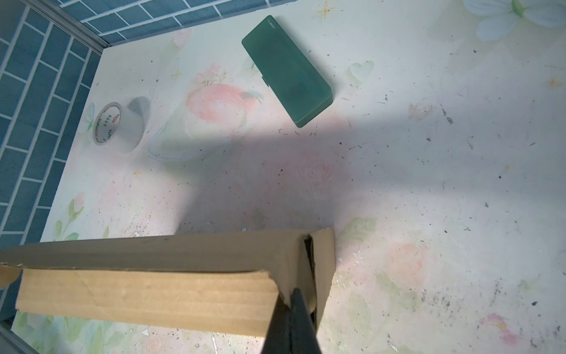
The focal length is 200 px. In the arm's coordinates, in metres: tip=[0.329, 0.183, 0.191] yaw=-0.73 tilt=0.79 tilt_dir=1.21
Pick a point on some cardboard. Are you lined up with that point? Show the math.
Cardboard: pixel (201, 282)
Where the gripper would land, going straight down: (285, 299)
Error right in the image ≈ -0.033 m
Error up in the image ≈ 0.008 m
Image right, in the arm's axes = (cos(yaw), sin(yaw)) = (cos(-0.73), sin(-0.73)) = (0.745, -0.667)
Image up, in the arm's axes = (-sin(yaw), cos(yaw)) = (0.667, 0.745)
Move = error right × image right + error up × image up = -0.033 × (0.745, -0.667) + 0.008 × (0.667, 0.745) = (-0.019, 0.028) m
Goal = tip + move = (0.329, 0.183) + (-0.019, 0.028) = (0.310, 0.211) m
Length of the move = √((-0.019)² + 0.028²) = 0.034 m
Lined up (within 0.02 m)? 0.034 ≥ 0.02, so no
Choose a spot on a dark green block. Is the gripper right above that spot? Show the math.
Dark green block: pixel (303, 92)
Where the gripper would land, going straight down: (285, 299)
Error right in the image ≈ -0.026 m, after correcting for the viewing angle (in raw pixels, the point is right of the landing spot)
Error up in the image ≈ 0.226 m
Image right, in the arm's axes = (cos(yaw), sin(yaw)) = (cos(-0.73), sin(-0.73)) = (0.745, -0.667)
Image up, in the arm's axes = (-sin(yaw), cos(yaw)) = (0.667, 0.745)
Move = error right × image right + error up × image up = -0.026 × (0.745, -0.667) + 0.226 × (0.667, 0.745) = (0.131, 0.186) m
Goal = tip + move = (0.329, 0.183) + (0.131, 0.186) = (0.460, 0.369) m
Length of the move = √(0.131² + 0.186²) = 0.228 m
Lined up (within 0.02 m)? 0.228 ≥ 0.02, so no
